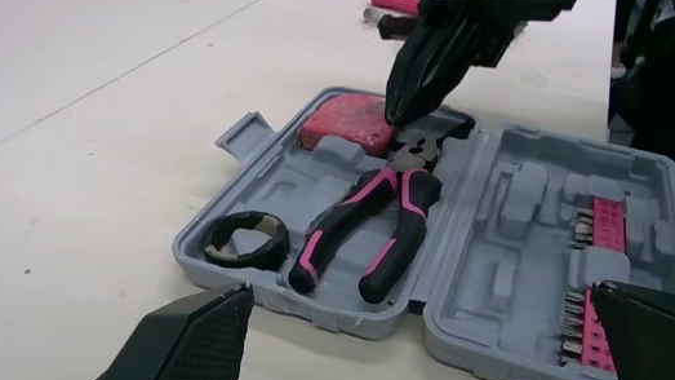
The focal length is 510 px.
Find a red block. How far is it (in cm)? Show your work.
Position in the image: (350, 116)
Edges: (309, 119), (392, 128)
Span in the image = √((392 - 309)² + (128 - 119)²) = 83 px
Physical span ≈ 5.7 cm
Distance from the camera = focal length · physical span / span in the image = 510 · 5.7 / 83 = 35.0 cm
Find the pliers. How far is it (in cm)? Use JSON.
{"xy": [407, 176], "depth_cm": 29.2}
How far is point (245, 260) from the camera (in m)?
0.247
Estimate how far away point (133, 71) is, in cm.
42.8
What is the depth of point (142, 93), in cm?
40.0
